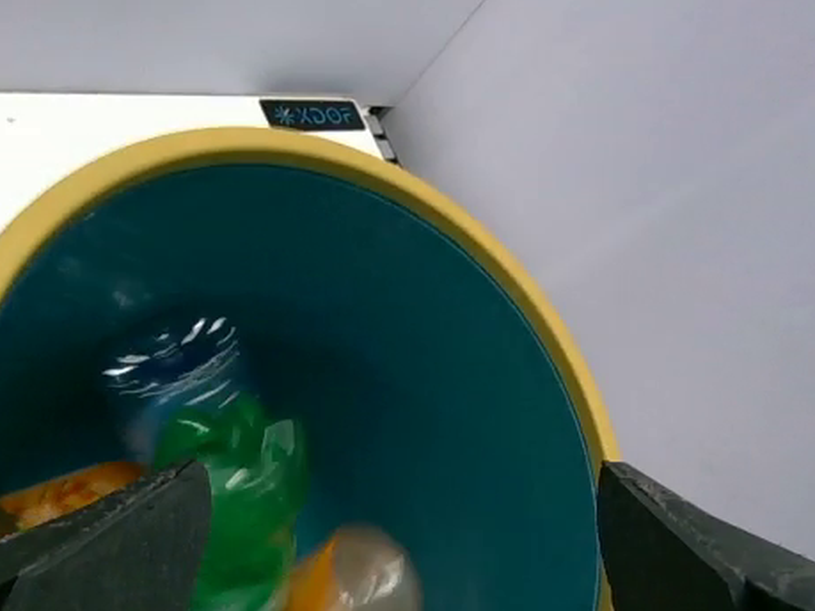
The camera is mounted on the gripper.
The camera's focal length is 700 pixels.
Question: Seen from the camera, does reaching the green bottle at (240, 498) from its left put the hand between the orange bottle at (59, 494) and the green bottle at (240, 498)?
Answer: yes

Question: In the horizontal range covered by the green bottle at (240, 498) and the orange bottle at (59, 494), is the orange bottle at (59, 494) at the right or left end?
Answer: left

